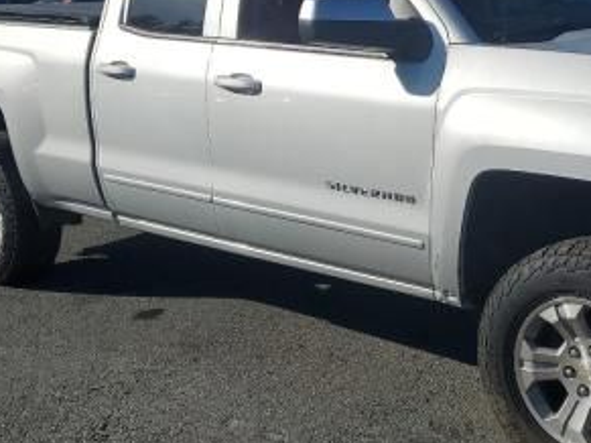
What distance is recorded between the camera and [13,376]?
4862mm

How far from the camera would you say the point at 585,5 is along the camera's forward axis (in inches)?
168

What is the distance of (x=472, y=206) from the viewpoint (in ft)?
12.1

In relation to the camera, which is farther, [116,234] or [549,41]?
[116,234]

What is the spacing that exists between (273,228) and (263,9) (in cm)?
92

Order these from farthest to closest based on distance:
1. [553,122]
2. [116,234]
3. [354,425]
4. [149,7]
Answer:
1. [116,234]
2. [149,7]
3. [354,425]
4. [553,122]

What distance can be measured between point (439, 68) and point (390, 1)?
475 millimetres

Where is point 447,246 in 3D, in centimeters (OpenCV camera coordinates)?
(53, 9, 379)

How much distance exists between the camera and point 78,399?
180 inches

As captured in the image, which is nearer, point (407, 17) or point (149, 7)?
point (407, 17)

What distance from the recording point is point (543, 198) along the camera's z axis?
376 centimetres

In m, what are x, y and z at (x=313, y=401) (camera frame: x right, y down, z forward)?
(0.08, 0.71, 4.39)

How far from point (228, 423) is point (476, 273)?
1.12 metres

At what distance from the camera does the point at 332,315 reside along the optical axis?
5.42m

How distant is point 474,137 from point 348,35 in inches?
21.5

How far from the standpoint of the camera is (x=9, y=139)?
19.2 ft

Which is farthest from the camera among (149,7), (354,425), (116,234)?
(116,234)

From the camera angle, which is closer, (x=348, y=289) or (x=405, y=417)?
(x=405, y=417)

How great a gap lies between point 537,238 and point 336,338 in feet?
4.68

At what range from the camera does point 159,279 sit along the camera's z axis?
6206 mm

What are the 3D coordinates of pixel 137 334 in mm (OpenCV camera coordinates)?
(-739, 531, 5312)

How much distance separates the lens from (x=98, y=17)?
5284 mm

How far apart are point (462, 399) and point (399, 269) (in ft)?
2.19
